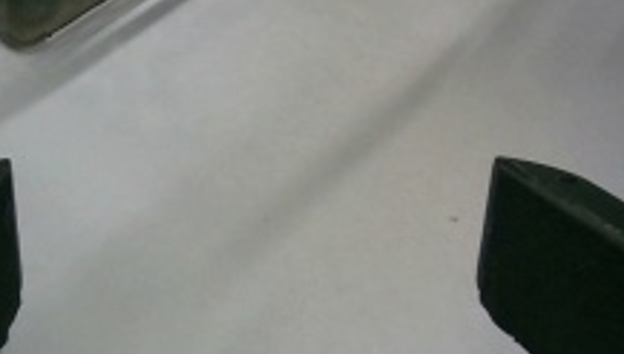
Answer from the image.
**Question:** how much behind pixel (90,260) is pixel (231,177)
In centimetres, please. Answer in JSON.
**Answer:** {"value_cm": 3.4}

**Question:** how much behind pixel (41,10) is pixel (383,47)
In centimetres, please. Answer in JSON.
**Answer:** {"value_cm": 7.1}

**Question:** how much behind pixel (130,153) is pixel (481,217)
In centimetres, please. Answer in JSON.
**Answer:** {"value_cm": 3.4}

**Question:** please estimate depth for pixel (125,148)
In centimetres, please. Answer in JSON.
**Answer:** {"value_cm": 23.0}

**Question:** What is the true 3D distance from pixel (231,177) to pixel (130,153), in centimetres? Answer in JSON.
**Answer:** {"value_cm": 3.9}

